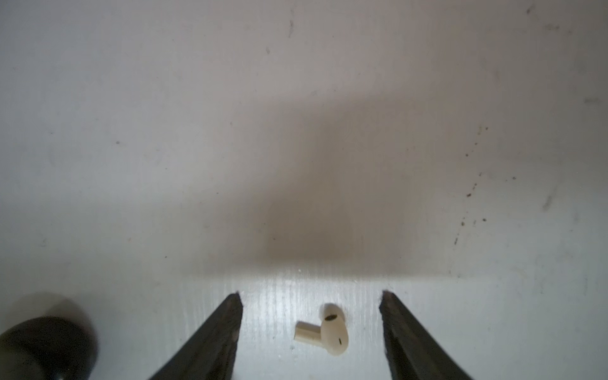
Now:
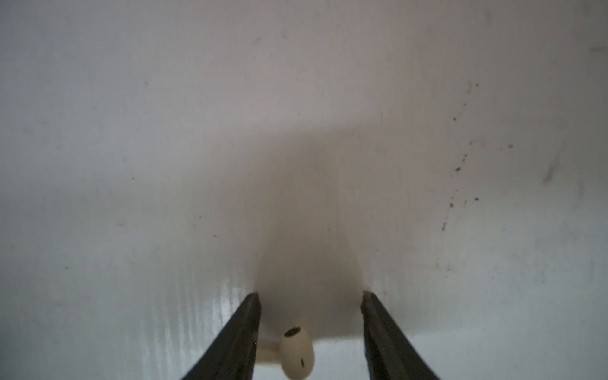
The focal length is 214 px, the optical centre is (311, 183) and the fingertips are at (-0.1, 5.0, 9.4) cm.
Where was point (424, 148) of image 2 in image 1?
[441, 178]
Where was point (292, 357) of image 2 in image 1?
[332, 336]
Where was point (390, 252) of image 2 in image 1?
[410, 259]
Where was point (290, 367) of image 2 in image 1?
[330, 344]
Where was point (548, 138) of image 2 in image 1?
[547, 173]
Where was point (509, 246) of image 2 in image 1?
[511, 260]
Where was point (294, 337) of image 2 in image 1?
[332, 321]
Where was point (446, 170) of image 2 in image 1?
[458, 195]
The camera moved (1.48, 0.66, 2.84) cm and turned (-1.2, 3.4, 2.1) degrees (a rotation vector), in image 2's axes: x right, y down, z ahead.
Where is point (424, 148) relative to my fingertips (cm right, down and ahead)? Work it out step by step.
Same point in image 1: (441, 178)
Lens distortion: small, but non-square pixels can throw off triangulation
Depth ≈ 9.6 cm
Right of the camera = (x - centre x) · depth / focal length = (424 - 311) · 9.6 / 214 = 5.1 cm
Down from the camera = (y - centre y) · depth / focal length = (148 - 183) · 9.6 / 214 = -1.6 cm
Offset = (right, down, depth) - fingertips = (5.1, -1.6, 9.6) - (-0.1, 5.0, 9.4) = (5.2, -6.6, 0.2) cm
If I closed now, would that point be between the fingertips? no
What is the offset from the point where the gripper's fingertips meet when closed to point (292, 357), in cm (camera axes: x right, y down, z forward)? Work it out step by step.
Same point in image 1: (332, 336)
Lens distortion: small
Without the rotation = (332, 336) rotated by (1.2, -3.4, -2.1) degrees = (324, 328)
Shift in x = 324 - 292 = 32 px
Pixels from centre = 324 - 311 = 13 px
Depth = (focal length · move right - pixels from centre · move ahead) / shift = (214 · 1.48 - 13 · 2.84) / 32 = (316.72 - 36.92) / 32 = 279.8 / 32 = 8.7 cm
Right of the camera ≈ -0.8 cm
Down from the camera ≈ 6.7 cm
Offset = (right, down, depth) - fingertips = (-0.8, 6.7, 8.7) - (-0.1, 5.0, 9.4) = (-0.7, 1.7, -0.7) cm
If I closed now, would that point be between the fingertips? maybe
